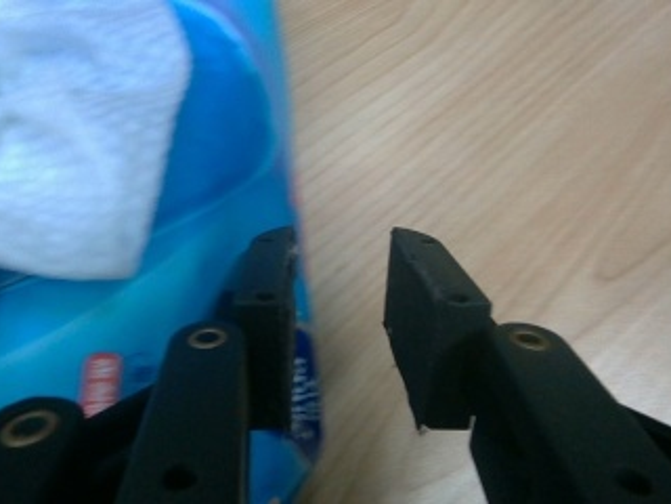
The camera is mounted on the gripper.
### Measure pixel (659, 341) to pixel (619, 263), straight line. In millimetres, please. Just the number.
26

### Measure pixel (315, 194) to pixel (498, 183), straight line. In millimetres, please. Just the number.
64

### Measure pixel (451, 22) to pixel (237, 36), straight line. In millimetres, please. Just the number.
126

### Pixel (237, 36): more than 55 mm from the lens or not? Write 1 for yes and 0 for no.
1

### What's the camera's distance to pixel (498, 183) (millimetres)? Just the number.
165

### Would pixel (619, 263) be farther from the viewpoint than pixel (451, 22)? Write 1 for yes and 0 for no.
0

